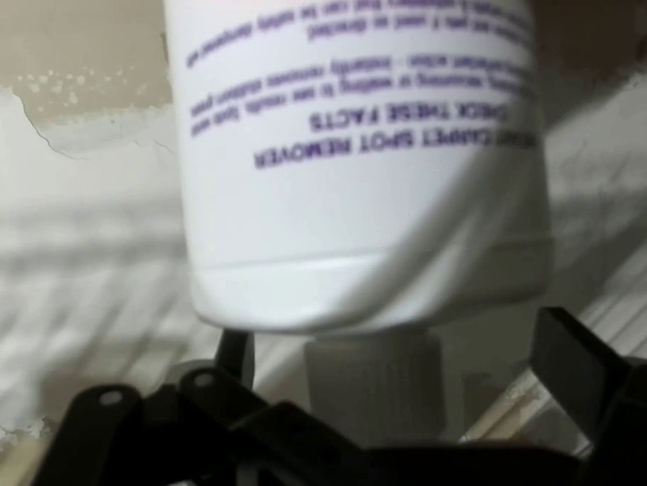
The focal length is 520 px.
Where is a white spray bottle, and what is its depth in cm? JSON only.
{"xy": [366, 199], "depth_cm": 8.5}
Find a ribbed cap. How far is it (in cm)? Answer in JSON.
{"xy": [376, 388], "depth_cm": 11.2}
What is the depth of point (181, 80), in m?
0.104
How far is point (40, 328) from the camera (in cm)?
33.4
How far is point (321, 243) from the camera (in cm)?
8.6
